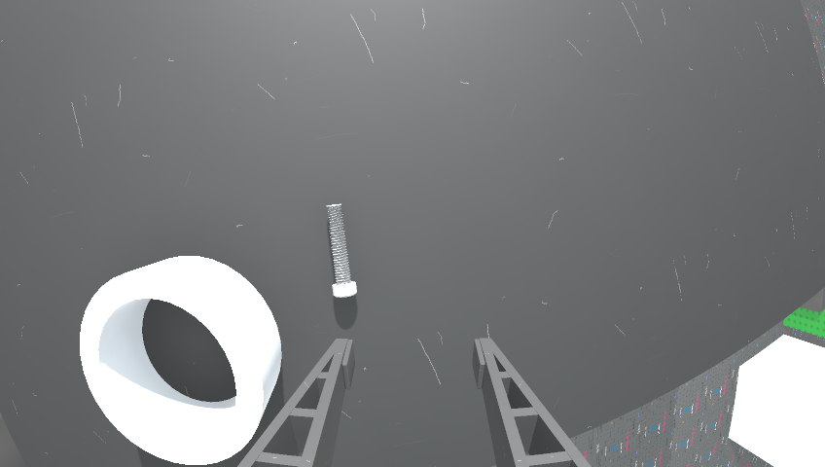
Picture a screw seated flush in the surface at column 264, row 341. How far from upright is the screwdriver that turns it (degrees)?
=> 90
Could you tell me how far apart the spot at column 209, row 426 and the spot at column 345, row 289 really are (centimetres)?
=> 10.5
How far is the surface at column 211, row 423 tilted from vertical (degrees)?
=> 0
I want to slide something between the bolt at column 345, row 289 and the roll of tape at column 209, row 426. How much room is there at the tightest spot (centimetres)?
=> 3.7
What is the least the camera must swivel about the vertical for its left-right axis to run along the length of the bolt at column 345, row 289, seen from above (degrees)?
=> 84
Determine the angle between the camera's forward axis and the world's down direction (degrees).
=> 9
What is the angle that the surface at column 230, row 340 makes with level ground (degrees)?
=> 0
